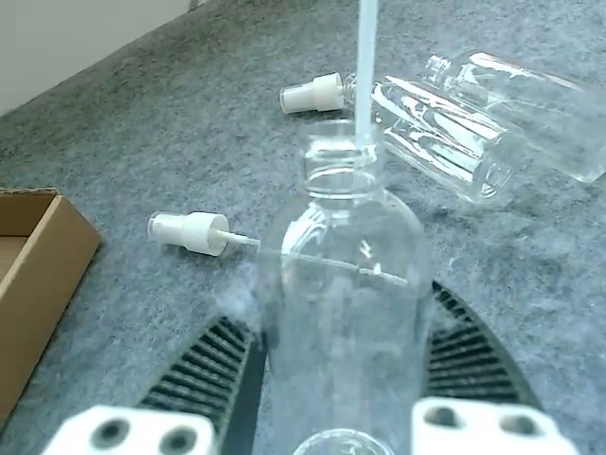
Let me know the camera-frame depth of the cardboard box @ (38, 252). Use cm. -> 22.0 cm.
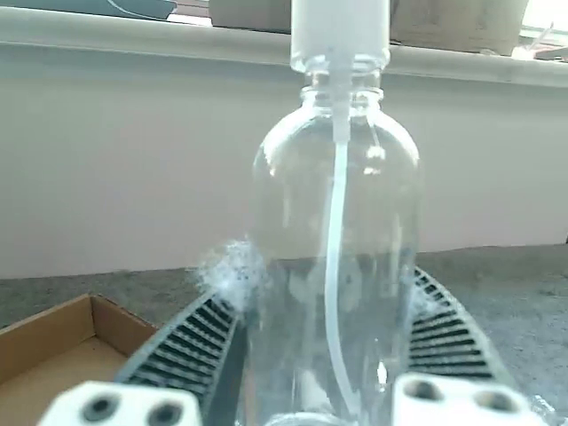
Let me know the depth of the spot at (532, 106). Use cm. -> 51.7 cm.
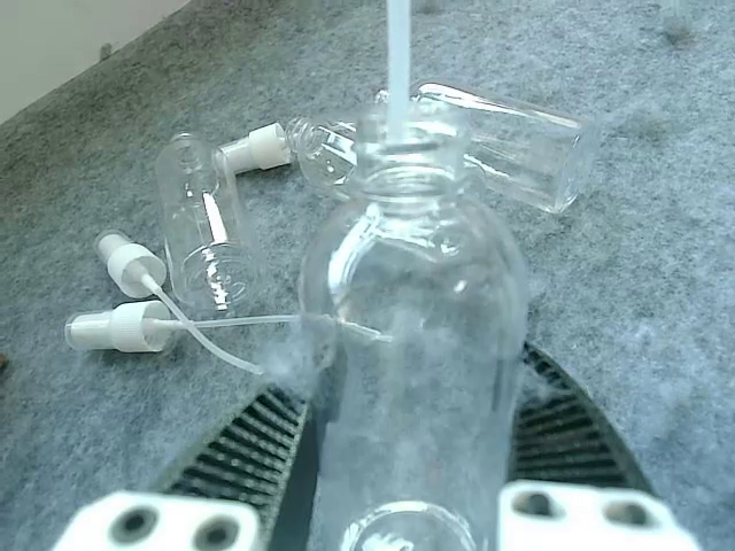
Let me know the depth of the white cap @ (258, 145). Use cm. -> 28.9 cm.
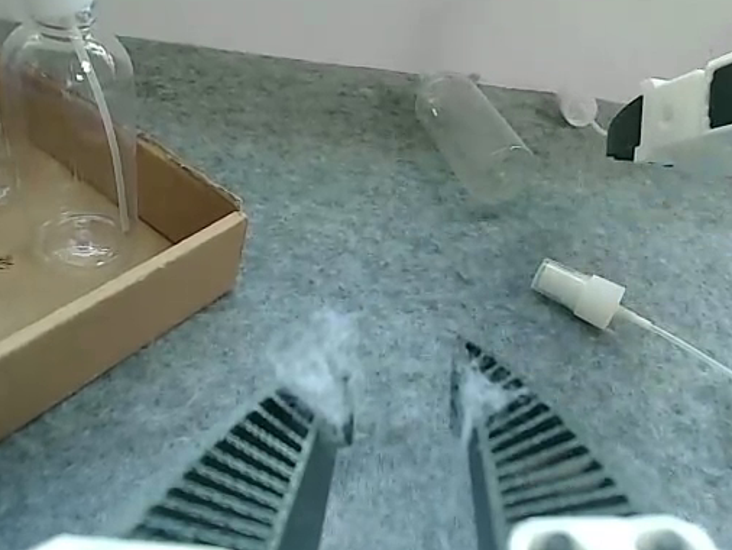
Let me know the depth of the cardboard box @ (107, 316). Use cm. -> 21.6 cm.
